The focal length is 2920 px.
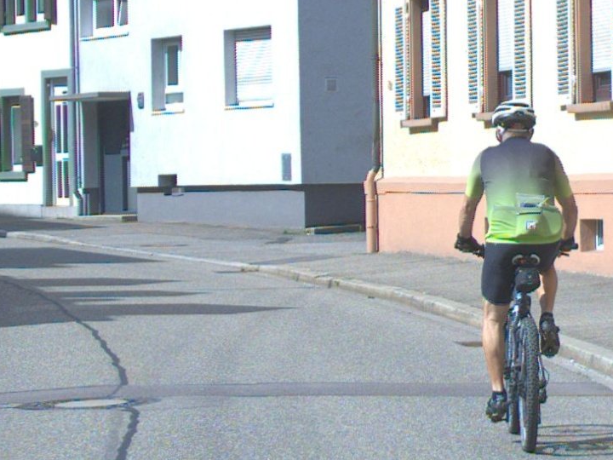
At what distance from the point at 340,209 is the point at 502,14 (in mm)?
16462

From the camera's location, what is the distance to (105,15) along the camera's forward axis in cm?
5726

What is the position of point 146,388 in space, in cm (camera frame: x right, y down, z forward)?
(-103, 101, 1888)

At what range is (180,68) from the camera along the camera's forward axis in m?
54.5

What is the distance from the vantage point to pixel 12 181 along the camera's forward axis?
61599 mm

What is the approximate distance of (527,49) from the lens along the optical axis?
3335 cm

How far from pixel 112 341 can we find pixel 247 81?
2858 centimetres

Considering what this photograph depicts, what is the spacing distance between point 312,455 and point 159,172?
133ft

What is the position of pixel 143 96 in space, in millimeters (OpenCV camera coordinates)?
(-3128, -2545, 56287)

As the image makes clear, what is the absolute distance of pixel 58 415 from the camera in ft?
56.3

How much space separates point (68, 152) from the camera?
59.0 metres

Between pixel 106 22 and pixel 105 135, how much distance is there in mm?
2202

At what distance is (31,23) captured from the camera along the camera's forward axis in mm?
60531

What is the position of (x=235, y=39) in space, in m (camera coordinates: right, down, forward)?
(-1.27, -3.38, 52.37)

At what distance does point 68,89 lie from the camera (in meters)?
59.1

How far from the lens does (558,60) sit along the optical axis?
104ft
